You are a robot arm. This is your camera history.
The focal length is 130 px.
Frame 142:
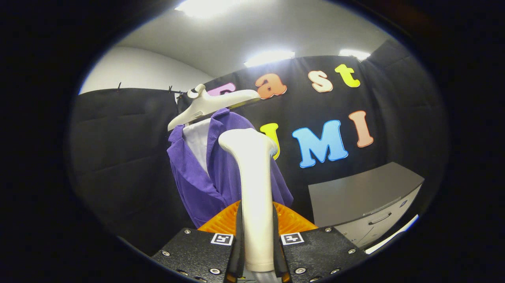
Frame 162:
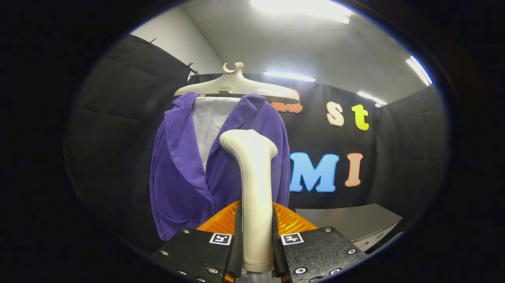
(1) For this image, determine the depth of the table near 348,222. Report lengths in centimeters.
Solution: 32.2 cm
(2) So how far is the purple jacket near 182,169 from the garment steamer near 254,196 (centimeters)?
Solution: 18.7 cm
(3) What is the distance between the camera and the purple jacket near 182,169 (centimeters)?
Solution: 22.7 cm
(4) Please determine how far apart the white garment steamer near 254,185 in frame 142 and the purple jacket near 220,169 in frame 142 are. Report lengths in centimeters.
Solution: 23.1 cm
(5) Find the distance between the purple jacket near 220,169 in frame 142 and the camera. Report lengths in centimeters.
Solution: 33.1 cm
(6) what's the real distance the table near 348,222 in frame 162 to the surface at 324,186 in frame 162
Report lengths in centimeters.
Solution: 44.6 cm
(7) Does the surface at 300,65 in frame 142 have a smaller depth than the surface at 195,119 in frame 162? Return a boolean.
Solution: false
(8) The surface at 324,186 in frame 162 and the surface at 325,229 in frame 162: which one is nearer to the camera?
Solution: the surface at 325,229 in frame 162
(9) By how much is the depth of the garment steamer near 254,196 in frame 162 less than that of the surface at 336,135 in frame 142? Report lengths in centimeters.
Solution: 65.2 cm
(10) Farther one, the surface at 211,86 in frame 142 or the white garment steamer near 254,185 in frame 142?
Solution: the surface at 211,86 in frame 142
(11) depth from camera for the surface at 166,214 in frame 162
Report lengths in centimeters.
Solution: 22.7 cm
